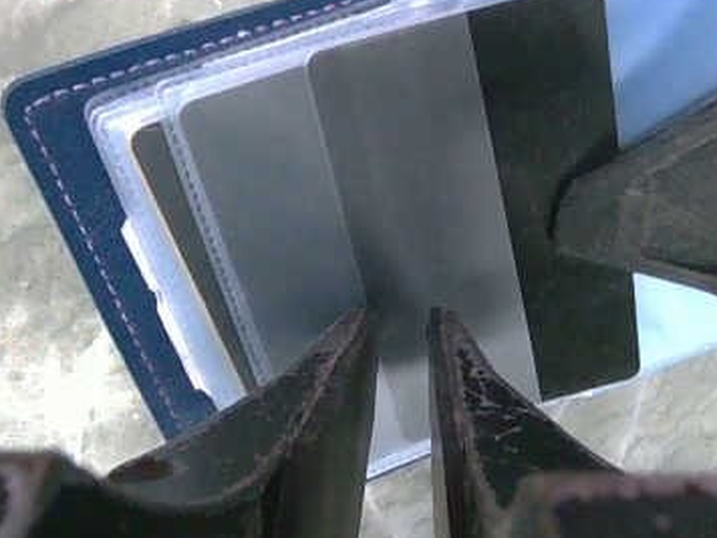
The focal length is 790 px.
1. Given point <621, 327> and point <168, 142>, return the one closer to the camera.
Point <168, 142>.
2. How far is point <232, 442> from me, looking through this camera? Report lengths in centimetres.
8.6 cm.
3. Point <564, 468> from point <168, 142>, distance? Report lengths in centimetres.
8.9 cm.
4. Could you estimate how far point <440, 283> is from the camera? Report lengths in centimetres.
15.7 cm.
